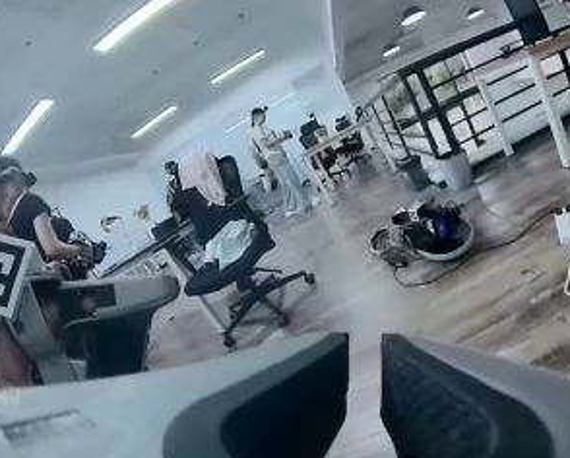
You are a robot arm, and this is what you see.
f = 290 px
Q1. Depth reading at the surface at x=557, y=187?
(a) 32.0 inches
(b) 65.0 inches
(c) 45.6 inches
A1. c

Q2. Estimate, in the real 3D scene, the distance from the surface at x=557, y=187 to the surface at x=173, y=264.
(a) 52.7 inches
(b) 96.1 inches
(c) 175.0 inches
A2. b

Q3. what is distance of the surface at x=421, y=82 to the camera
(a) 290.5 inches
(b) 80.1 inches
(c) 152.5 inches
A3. b

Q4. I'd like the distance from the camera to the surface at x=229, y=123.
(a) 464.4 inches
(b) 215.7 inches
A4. b

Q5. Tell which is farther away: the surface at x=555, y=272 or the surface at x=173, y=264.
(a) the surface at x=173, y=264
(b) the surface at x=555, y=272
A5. a

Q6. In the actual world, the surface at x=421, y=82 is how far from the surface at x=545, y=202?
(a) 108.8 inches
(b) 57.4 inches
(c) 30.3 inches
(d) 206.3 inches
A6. b

